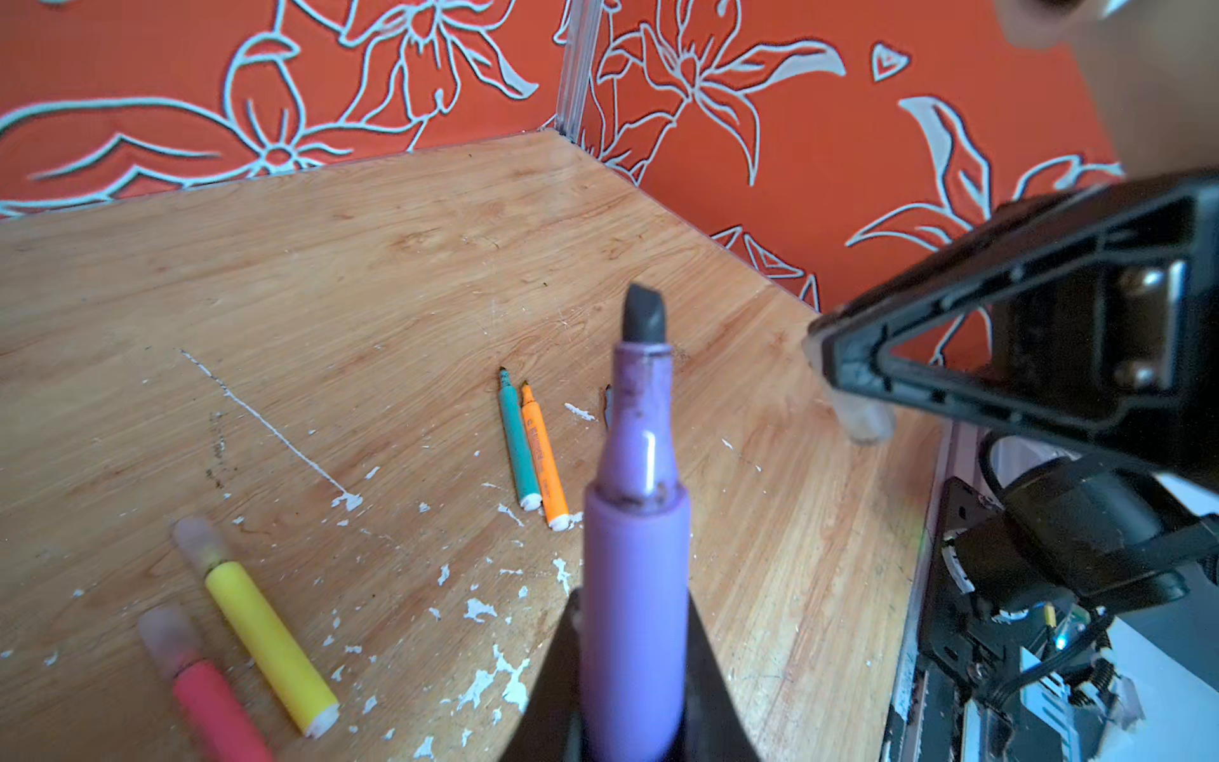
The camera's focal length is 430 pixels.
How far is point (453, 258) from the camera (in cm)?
45.4
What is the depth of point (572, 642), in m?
0.082
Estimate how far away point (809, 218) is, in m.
0.624
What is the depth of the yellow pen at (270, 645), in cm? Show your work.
True span ≈ 13.5 cm
Opposite edges: (183, 519), (328, 729)
Apparent span = √((328 - 183)² + (729 - 519)²) = 255 px
Depth = focal length × true span / apparent span = 430 × 13.5 / 255 = 22.8 cm
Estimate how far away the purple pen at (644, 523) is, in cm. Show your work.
True span ≈ 1.4 cm
Opposite edges: (585, 521), (689, 525)
Apparent span = √((689 - 585)² + (525 - 521)²) = 104 px
Depth = focal length × true span / apparent span = 430 × 1.4 / 104 = 5.8 cm
